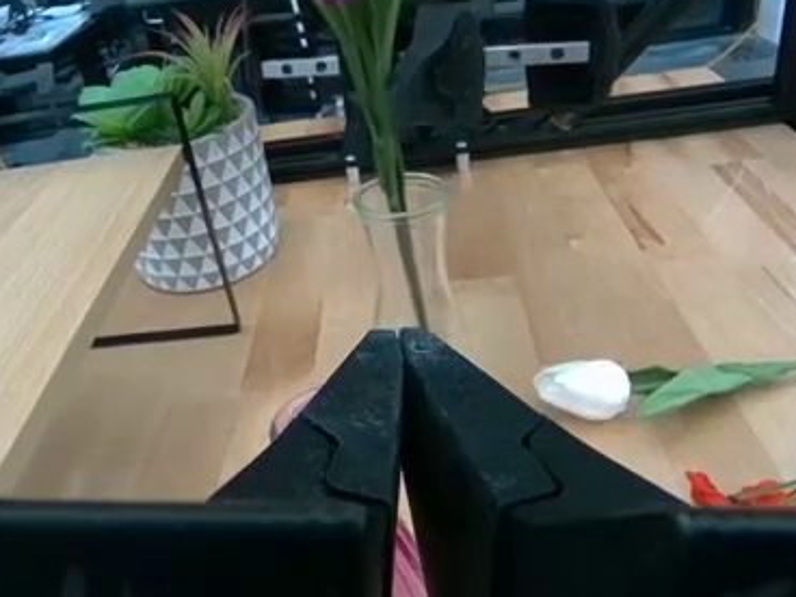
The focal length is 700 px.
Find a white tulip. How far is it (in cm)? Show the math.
Location: (585, 386)
Edge pixels: (537, 390), (630, 390)
Span in the image = 630 - 537 = 93 px
True span ≈ 4.7 cm
Distance = focal length × true span / span in the image = 700 × 4.7 / 93 = 35.4 cm
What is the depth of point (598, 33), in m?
0.326
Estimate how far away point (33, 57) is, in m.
1.784
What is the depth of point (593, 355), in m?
0.433
